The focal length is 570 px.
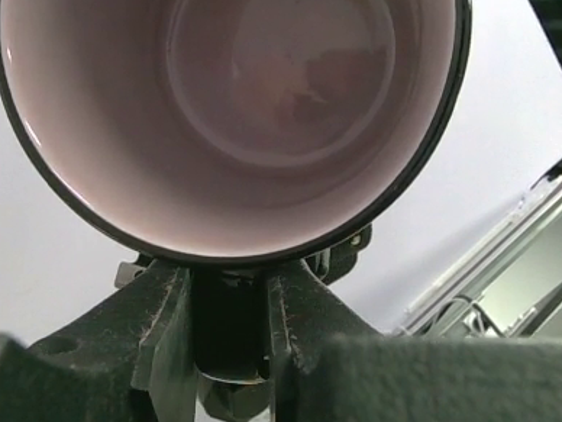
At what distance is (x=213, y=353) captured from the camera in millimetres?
131

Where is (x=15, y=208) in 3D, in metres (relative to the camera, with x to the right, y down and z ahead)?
(-0.314, -0.003, 0.658)

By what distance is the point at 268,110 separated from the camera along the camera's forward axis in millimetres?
168

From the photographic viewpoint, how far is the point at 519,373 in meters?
0.035

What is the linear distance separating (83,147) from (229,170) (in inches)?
1.89

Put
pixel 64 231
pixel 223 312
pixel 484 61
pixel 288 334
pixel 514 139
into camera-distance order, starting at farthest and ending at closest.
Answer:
pixel 514 139, pixel 484 61, pixel 64 231, pixel 223 312, pixel 288 334

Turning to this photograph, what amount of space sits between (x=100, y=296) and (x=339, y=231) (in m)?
0.659

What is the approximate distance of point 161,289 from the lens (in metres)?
0.099

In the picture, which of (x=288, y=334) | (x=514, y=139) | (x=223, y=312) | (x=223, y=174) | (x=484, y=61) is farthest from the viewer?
(x=514, y=139)

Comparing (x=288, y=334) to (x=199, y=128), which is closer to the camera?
(x=288, y=334)

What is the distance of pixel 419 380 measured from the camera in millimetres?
34

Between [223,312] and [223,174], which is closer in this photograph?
[223,312]

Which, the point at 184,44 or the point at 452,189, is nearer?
the point at 184,44

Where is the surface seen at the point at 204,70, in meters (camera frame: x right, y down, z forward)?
(-0.023, -0.042, 0.168)

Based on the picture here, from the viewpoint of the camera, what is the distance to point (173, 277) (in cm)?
10.5

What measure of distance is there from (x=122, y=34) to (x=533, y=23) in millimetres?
789

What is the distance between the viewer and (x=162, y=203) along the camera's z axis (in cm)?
13.7

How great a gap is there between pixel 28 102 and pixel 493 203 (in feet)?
2.694

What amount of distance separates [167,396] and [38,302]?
2.213 ft

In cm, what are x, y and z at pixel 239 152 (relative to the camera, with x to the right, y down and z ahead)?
(-1.3, -1.8, 17.0)

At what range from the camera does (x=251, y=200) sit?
0.153 m

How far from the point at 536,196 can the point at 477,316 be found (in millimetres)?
199

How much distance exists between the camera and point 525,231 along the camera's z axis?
83.7 centimetres
